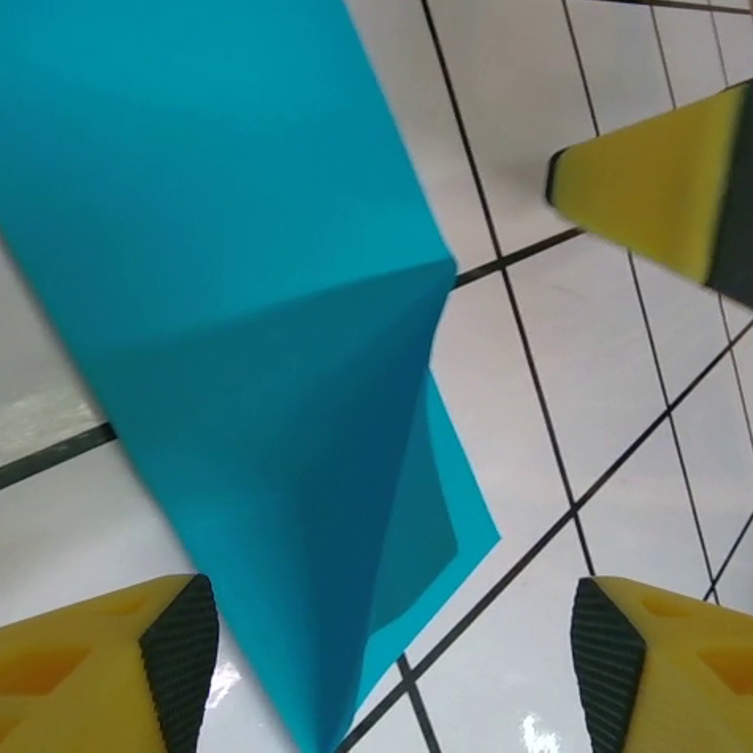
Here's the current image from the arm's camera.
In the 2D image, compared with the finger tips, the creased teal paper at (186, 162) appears higher.
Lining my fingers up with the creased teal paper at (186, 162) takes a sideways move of 4.9 cm to the left.
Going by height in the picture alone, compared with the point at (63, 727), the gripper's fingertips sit higher.
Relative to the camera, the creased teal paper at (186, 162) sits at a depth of 14.7 cm.
